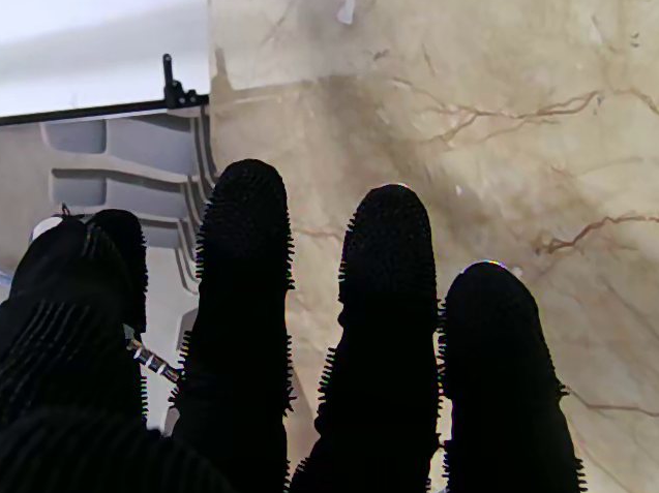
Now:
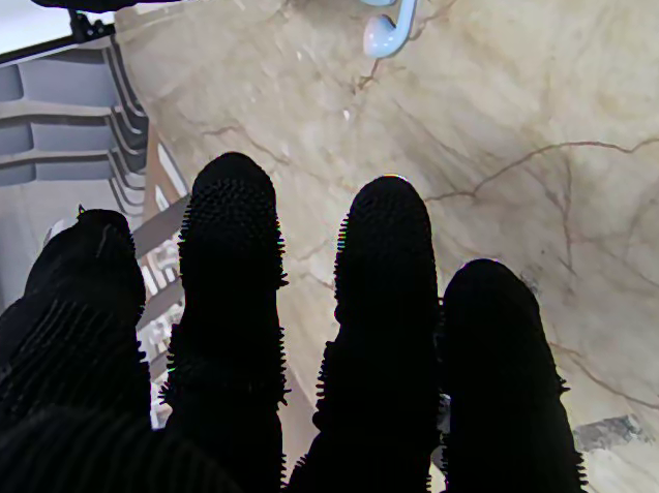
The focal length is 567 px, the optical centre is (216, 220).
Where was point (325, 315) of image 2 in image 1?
hidden
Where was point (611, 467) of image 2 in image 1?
out of view
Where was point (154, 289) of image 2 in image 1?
hidden
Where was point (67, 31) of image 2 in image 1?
[160, 95]
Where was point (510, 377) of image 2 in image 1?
on the gripper
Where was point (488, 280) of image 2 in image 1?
on the gripper
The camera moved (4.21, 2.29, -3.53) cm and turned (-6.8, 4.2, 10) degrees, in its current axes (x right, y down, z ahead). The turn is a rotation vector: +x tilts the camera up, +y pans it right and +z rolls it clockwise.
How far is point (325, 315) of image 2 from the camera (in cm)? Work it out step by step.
Same point in image 1: hidden, so can't triangulate
Depth ≈ 42.2 cm
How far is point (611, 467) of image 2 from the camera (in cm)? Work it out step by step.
Same point in image 1: out of view, so can't triangulate
Depth ≈ 19.1 cm
